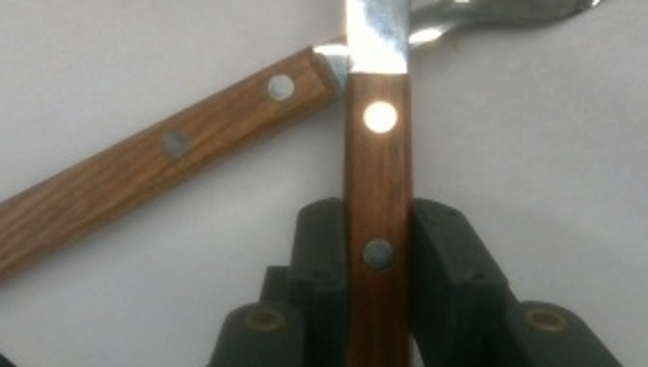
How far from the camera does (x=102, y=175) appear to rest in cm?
11.3

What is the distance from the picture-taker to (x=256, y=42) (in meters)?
0.126

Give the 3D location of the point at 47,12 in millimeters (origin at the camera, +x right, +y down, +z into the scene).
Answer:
(-71, -44, 129)

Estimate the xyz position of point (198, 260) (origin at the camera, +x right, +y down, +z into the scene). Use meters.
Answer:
(-0.030, 0.019, 0.121)

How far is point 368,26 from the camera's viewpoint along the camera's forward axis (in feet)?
0.304

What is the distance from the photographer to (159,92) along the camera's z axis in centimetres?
12.6

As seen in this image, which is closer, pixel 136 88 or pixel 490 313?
pixel 490 313

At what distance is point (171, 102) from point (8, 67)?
0.043 m

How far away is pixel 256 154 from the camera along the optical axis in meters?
0.123

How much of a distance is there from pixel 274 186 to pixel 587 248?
0.076 meters

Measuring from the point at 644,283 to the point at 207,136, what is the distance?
107 mm

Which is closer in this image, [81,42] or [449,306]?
[449,306]

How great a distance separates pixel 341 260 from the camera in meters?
0.075

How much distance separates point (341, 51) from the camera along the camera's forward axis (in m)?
0.097

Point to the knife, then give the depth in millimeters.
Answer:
(378,145), 88 millimeters

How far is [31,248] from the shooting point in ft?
0.371
